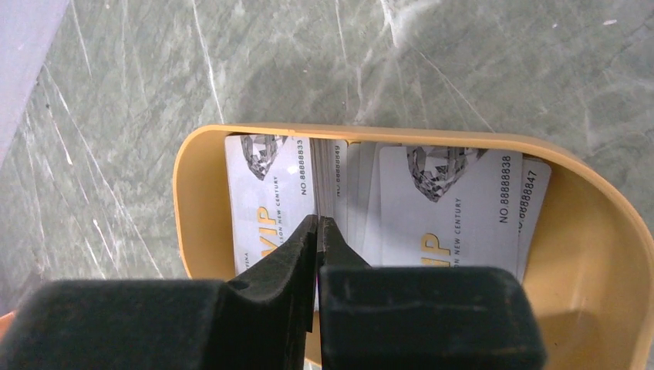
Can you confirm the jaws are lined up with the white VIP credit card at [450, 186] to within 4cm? No
